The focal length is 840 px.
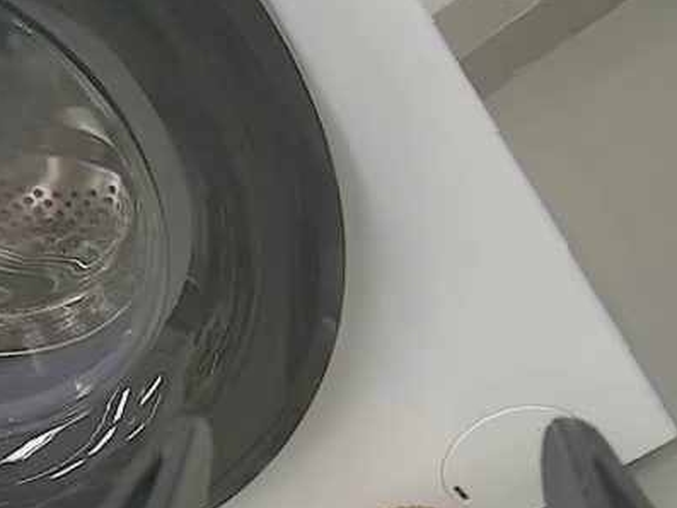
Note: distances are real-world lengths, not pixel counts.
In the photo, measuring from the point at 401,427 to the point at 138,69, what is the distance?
0.966 feet

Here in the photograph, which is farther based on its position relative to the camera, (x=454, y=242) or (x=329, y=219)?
(x=454, y=242)

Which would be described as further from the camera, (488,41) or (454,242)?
(488,41)

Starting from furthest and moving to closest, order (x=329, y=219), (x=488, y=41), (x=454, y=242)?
(x=488, y=41) → (x=454, y=242) → (x=329, y=219)

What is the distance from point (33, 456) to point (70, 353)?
0.224ft

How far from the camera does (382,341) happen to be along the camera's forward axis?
0.526 meters

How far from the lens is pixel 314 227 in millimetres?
426

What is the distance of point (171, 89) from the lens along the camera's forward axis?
1.302 feet

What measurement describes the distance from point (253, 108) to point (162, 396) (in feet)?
0.631

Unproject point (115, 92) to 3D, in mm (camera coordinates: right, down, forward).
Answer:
(-107, -77, 412)

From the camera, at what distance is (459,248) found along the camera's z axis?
0.497 m

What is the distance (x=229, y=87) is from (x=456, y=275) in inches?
7.47

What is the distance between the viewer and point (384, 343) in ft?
1.731

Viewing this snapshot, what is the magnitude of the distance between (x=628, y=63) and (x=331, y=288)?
77.9cm

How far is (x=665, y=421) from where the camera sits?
1.931ft

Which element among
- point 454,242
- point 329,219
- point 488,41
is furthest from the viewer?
point 488,41

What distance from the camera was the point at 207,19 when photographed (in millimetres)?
370

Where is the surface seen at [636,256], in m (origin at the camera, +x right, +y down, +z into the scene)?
(0.280, 0.003, 0.797)

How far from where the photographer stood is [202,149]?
41.4 cm

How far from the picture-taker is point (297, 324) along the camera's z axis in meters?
0.459

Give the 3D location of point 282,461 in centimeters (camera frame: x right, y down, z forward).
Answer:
(-3.9, 14.1, 56.7)

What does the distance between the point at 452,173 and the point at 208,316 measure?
0.515 feet

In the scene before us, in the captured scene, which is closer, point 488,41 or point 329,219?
point 329,219
